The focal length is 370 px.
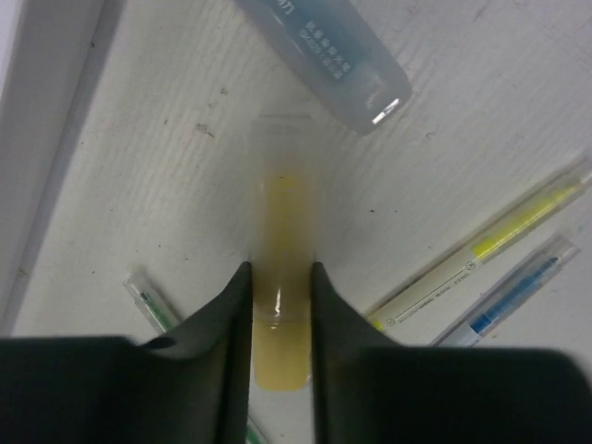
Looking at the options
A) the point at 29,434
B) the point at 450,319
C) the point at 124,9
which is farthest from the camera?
the point at 450,319

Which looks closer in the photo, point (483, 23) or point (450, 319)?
point (483, 23)

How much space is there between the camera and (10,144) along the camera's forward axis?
11.3 cm

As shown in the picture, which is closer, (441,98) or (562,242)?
(441,98)

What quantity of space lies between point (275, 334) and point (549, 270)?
0.12 metres

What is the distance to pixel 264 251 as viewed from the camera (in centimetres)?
13.6

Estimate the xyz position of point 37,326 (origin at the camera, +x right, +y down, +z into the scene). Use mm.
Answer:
(-118, 48, 168)

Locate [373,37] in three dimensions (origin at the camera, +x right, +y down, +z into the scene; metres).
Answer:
(0.024, -0.057, 0.114)

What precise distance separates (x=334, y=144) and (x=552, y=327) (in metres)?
0.14

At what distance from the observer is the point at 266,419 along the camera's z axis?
20.1 cm

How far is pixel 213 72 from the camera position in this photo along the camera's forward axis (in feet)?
0.39

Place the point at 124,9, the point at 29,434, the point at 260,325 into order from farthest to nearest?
the point at 260,325, the point at 124,9, the point at 29,434

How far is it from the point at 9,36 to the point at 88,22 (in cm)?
2.5

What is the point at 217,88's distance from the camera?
12.1 cm

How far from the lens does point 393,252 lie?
15.1cm

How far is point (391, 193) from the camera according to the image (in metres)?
0.14

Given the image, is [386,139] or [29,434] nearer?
[29,434]

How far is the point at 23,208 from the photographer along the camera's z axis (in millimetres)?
133

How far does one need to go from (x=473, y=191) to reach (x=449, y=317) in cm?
6.2

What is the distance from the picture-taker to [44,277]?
156 millimetres

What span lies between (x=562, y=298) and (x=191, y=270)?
0.16 metres

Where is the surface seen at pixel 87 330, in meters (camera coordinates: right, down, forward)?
(-0.096, 0.050, 0.170)

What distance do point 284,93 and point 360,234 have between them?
2.39 inches
